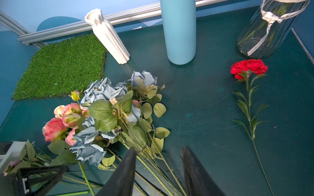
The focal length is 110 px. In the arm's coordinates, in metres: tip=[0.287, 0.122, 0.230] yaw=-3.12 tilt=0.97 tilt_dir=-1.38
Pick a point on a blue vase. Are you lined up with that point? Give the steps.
Blue vase: pixel (179, 33)
Going straight down, the gripper lands at: (177, 155)
Offset right in the picture ≈ 0.036 m
Offset up in the picture ≈ 0.256 m
Picture right, in the arm's axes = (cos(yaw), sin(yaw)) = (cos(-3.12), sin(-3.12)) = (-1.000, -0.022)
Picture up, in the arm's axes = (-sin(yaw), cos(yaw)) = (0.022, -1.000)
Move = offset right · picture right + offset up · picture up = 0.036 · (-1.000, -0.022) + 0.256 · (0.022, -1.000) = (-0.030, -0.257) m
Target = tip + move = (0.287, 0.122) + (-0.030, -0.257) = (0.257, -0.135) m
Distance to move = √((-0.030)² + (-0.257)²) = 0.259 m
Lined up (within 0.02 m)? 0.259 ≥ 0.02, so no
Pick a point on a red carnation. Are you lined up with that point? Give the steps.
Red carnation: pixel (249, 66)
Going straight down, the gripper lands at: (177, 155)
Offset right in the picture ≈ 0.202 m
Offset up in the picture ≈ 0.190 m
Picture right, in the arm's axes = (cos(yaw), sin(yaw)) = (cos(-3.12), sin(-3.12)) = (-1.000, -0.022)
Picture up, in the arm's axes = (-sin(yaw), cos(yaw)) = (0.022, -1.000)
Move = offset right · picture right + offset up · picture up = 0.202 · (-1.000, -0.022) + 0.190 · (0.022, -1.000) = (-0.198, -0.194) m
Target = tip + move = (0.287, 0.122) + (-0.198, -0.194) = (0.089, -0.072) m
Distance to move = √((-0.198)² + (-0.194)²) = 0.277 m
Lined up (within 0.02 m)? 0.277 ≥ 0.02, so no
